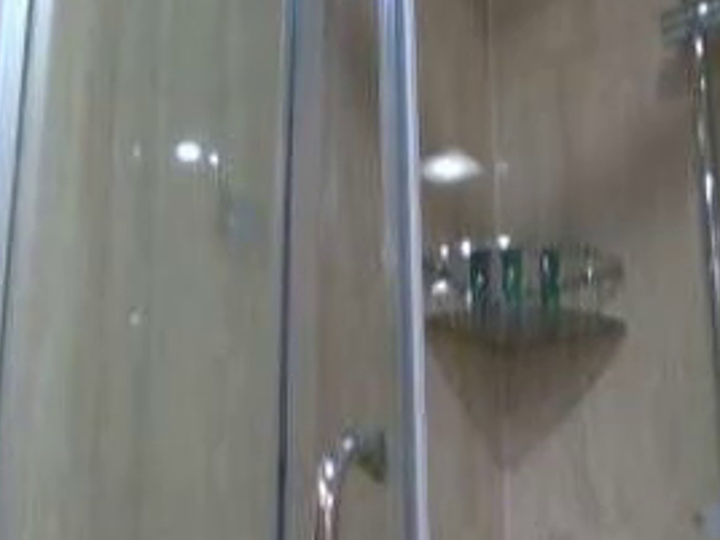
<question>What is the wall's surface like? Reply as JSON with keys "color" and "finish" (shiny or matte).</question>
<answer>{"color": "beige-brown", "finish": "shiny"}</answer>
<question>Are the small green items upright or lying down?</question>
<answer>Upright</answer>
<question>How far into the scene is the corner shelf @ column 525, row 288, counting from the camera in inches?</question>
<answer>46.2 in</answer>
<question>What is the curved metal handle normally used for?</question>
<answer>It is used to pull the glass door open or shut.</answer>
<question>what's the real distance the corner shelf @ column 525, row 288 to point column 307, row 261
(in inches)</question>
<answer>28.2 in</answer>
